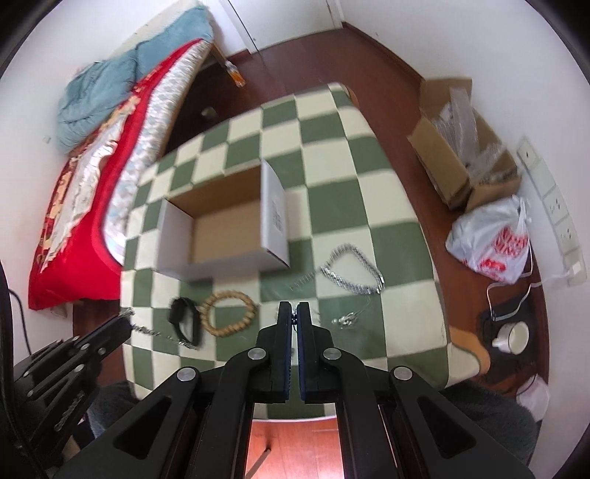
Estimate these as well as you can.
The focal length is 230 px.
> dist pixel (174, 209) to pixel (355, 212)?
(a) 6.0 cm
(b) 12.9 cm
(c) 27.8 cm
(c)
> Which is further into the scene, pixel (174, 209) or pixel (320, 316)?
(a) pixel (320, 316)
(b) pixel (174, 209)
(b)
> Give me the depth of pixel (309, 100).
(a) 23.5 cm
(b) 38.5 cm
(b)
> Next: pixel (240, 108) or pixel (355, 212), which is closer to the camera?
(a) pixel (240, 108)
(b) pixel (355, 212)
(b)
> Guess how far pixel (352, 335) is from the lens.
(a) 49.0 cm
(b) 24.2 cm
(b)
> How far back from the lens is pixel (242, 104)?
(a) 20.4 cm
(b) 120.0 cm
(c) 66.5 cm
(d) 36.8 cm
(b)
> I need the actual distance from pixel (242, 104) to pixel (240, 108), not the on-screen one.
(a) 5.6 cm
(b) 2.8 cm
(a)
